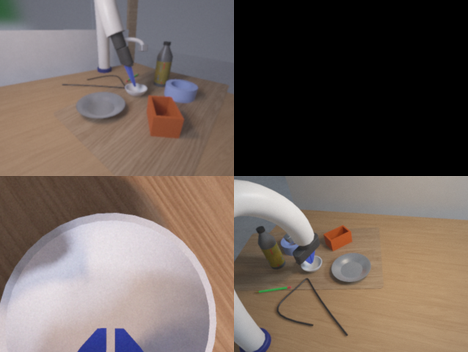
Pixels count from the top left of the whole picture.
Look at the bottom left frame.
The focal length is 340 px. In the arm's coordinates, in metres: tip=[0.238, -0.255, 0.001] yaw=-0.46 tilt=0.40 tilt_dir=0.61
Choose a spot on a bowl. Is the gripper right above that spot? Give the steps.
Bowl: at (107, 292)
Where the gripper would land: (99, 320)
Offset right in the image ≈ 0.005 m
Offset up in the image ≈ 0.013 m
Image right, in the arm's axes = (cos(yaw), sin(yaw)) = (cos(-0.46), sin(-0.46)) = (0.896, -0.444)
Image up, in the arm's axes = (-sin(yaw), cos(yaw)) = (0.444, 0.896)
Move = offset right × image right + offset up × image up = 0.005 × (0.896, -0.444) + 0.013 × (0.444, 0.896) = (0.010, 0.009) m
New position = tip + move = (0.238, -0.255) + (0.010, 0.009) = (0.248, -0.246) m
Length of the move = √(0.010² + 0.009²) = 0.013 m
Lined up (within 0.02 m)? 0.013 < 0.02, so yes
